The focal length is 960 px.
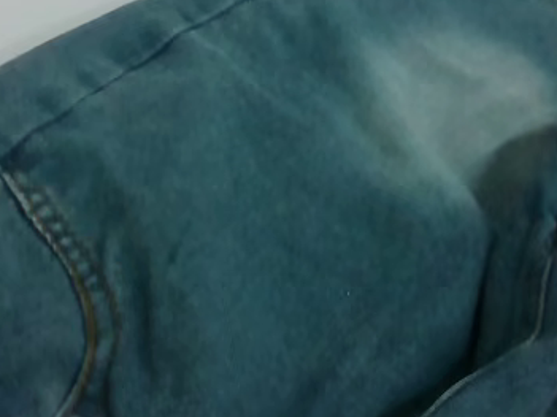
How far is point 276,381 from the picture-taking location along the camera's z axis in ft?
0.989

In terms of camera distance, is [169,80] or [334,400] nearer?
[334,400]

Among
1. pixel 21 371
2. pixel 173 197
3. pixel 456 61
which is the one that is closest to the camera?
pixel 21 371

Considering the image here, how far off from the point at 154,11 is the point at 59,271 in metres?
0.131

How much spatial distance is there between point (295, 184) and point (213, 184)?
3.6cm

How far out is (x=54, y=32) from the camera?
357 mm

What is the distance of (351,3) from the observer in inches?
17.57

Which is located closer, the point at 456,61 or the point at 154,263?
the point at 154,263

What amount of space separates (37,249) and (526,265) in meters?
0.174

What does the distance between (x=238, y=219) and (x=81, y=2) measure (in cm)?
11.3

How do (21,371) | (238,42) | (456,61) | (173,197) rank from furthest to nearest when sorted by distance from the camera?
(456,61), (238,42), (173,197), (21,371)

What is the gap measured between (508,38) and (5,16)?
0.865 ft

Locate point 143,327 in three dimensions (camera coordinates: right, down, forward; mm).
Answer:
(-41, 36, 290)

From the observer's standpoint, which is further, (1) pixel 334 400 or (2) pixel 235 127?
(2) pixel 235 127

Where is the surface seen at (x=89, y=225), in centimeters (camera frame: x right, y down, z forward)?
(-6.0, 0.6, 30.5)

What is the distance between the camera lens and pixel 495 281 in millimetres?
359

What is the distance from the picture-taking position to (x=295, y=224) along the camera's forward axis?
0.348m

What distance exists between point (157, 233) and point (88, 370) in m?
0.055

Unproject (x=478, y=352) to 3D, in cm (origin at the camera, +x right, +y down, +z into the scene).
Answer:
(6.8, 5.0, 34.3)

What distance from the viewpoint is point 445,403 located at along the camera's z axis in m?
0.317

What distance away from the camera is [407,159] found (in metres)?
0.388

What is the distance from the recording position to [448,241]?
365 mm

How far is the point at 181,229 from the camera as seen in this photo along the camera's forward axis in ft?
1.044
